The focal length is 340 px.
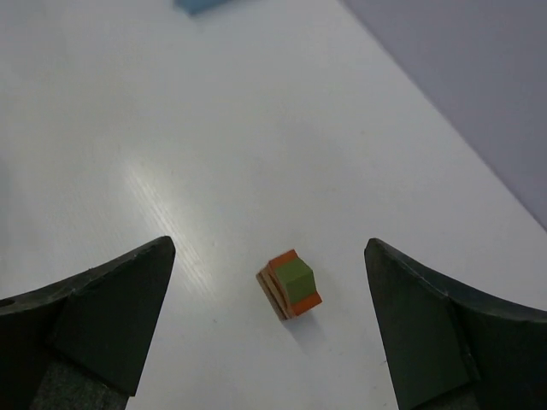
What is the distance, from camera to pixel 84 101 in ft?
1.464

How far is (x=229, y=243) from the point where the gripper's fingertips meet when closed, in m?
0.266

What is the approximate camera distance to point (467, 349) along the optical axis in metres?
0.067

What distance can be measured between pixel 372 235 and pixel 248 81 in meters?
0.287

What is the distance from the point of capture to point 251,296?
0.388 m

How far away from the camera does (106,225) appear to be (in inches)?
15.43

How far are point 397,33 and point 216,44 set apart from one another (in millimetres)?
292

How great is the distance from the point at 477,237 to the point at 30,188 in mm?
581

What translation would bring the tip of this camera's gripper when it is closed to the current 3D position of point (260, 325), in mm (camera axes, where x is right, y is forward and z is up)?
(-18, 229, -120)

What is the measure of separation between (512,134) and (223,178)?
1.338 feet

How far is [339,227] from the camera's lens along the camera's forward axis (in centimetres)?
43.8

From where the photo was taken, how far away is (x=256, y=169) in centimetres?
45.0

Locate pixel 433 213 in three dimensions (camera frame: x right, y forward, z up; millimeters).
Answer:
(214, 468, -16)

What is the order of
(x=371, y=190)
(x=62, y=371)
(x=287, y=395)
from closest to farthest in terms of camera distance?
1. (x=62, y=371)
2. (x=287, y=395)
3. (x=371, y=190)

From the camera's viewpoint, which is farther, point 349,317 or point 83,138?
point 83,138

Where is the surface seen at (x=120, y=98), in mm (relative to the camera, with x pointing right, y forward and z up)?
(-221, 456, 143)

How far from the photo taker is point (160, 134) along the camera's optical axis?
0.446 meters

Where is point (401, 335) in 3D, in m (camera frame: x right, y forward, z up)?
(0.038, 0.104, -0.041)

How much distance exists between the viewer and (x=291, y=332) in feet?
1.248

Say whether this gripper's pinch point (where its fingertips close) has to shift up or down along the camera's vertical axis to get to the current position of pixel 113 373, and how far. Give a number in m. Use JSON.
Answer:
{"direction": "down", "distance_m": 0.032}

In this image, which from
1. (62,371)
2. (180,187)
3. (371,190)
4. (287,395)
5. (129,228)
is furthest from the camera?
(371,190)

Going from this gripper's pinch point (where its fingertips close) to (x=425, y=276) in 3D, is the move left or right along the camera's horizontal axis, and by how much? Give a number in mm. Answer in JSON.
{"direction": "right", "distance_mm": 48}

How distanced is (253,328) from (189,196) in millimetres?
178

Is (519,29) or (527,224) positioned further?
(527,224)

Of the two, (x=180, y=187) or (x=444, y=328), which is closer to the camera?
(x=444, y=328)

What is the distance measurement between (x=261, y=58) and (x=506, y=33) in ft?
1.080

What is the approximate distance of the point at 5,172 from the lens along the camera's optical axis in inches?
15.61
